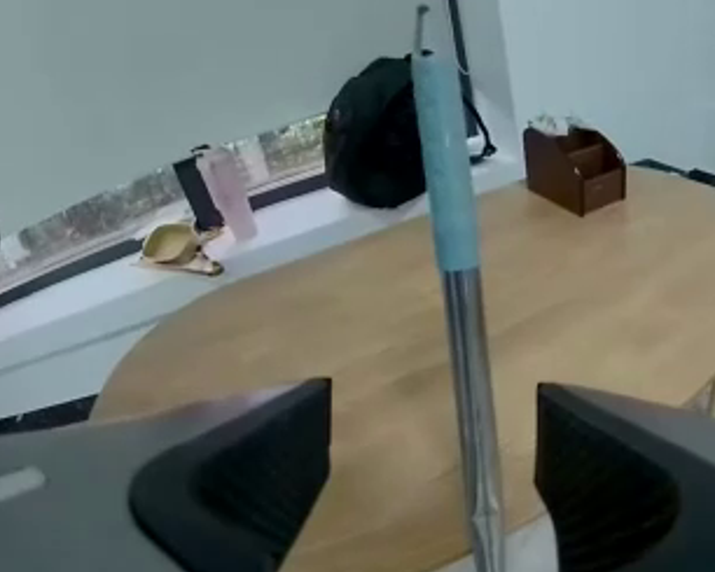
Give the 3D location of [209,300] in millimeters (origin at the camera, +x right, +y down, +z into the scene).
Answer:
(-252, 28, 606)

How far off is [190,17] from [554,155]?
96.9cm

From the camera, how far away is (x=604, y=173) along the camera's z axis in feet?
1.539

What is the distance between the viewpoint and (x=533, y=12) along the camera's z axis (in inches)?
25.81

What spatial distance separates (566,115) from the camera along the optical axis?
817mm

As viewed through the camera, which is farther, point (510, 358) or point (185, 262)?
point (185, 262)

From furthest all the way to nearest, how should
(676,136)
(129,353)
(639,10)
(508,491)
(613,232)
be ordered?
(676,136)
(639,10)
(129,353)
(613,232)
(508,491)

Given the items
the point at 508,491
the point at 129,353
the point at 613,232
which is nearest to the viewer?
the point at 508,491

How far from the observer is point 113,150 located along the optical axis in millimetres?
906

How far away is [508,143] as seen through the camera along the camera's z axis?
2.950 feet

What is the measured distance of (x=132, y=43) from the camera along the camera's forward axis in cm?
76.3

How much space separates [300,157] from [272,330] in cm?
85.4

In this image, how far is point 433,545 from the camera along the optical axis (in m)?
0.222

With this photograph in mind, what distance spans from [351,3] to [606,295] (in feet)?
3.218

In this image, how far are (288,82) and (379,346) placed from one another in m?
0.836

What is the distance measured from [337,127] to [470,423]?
773mm

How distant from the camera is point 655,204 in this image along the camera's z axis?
41.9 centimetres

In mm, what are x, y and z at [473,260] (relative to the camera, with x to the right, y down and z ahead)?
(51, -11, 151)

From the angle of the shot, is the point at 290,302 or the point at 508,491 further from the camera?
the point at 290,302

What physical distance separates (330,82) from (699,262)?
0.973m

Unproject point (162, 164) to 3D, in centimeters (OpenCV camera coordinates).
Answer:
(-58.0, -32.8, 95.7)

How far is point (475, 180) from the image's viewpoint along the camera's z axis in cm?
89.5

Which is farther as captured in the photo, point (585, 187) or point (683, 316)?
point (585, 187)
